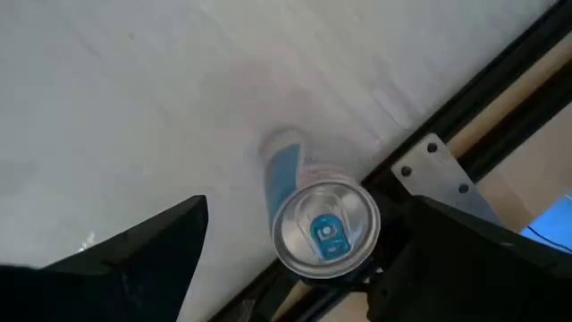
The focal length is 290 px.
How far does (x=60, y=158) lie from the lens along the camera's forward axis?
251 mm

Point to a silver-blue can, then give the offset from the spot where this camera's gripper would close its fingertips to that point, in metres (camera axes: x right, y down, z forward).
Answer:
(323, 227), offset (0.013, 0.022, 0.066)

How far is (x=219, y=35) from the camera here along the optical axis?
0.776ft

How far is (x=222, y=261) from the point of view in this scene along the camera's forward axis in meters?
0.29

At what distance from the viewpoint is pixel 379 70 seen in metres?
0.26

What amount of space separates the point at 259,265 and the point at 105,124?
0.639 ft

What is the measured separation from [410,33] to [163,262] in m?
0.26

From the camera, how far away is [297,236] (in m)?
0.18

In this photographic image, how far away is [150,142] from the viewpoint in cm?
25.5

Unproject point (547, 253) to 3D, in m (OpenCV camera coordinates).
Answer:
(0.060, 0.021, 0.065)

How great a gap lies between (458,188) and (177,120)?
0.867 ft

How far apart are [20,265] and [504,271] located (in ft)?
1.23

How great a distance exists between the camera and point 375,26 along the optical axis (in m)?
0.25

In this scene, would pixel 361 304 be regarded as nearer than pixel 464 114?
No

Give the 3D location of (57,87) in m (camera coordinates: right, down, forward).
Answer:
(-0.187, -0.060, 0.236)

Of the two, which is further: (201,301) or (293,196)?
(201,301)

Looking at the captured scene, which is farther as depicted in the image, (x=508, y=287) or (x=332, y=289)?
(x=332, y=289)

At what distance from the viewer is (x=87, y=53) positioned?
0.23 metres
